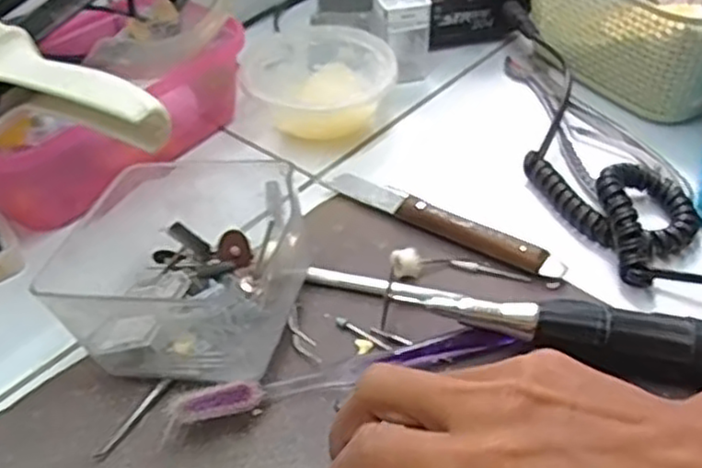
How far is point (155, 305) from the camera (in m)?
0.32
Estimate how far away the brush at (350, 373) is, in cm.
33.5
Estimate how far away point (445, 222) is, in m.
0.41
